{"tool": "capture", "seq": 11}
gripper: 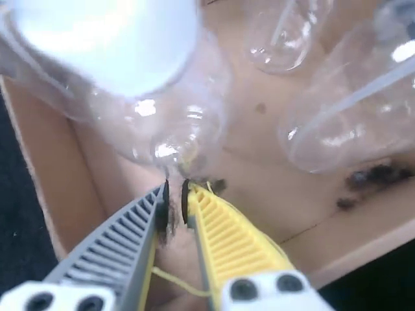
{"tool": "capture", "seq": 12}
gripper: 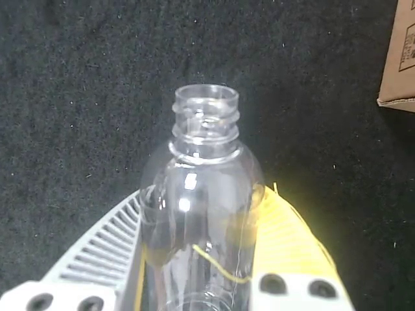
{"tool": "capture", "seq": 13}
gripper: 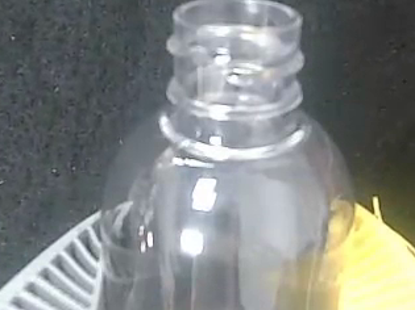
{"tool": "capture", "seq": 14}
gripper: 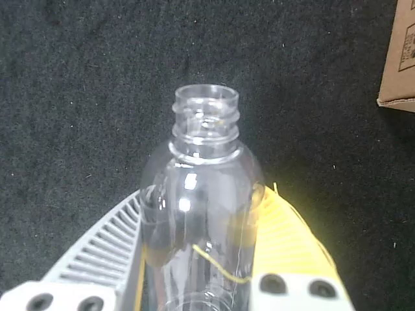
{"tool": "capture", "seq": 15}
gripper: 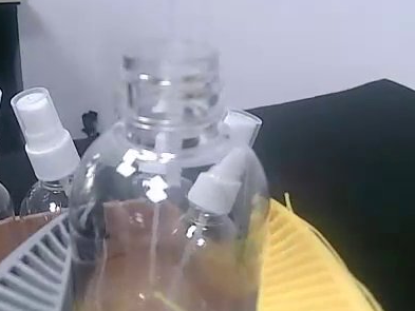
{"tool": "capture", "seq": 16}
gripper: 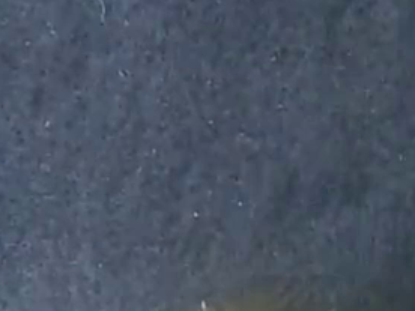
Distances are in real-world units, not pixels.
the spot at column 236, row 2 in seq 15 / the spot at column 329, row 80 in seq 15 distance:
291 millimeters
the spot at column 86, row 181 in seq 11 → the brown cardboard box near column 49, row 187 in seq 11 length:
36 millimeters
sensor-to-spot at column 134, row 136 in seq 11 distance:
158 millimeters
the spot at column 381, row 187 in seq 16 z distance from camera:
137 millimeters
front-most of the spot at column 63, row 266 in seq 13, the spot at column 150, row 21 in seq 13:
the spot at column 63, row 266 in seq 13
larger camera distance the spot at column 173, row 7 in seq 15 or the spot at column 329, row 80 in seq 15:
the spot at column 173, row 7 in seq 15
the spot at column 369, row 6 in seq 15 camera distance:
787 millimeters
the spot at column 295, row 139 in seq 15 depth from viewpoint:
587 millimeters
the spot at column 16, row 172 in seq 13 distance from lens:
176 millimeters
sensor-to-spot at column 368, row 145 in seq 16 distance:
139 millimeters
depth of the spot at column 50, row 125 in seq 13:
175 millimeters
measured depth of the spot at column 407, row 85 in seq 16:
141 millimeters
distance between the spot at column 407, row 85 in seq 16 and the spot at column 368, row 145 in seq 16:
15 millimeters
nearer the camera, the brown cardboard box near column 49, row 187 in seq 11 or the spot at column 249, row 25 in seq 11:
the brown cardboard box near column 49, row 187 in seq 11
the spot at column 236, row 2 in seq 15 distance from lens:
1028 millimeters
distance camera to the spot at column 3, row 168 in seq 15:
445 millimeters
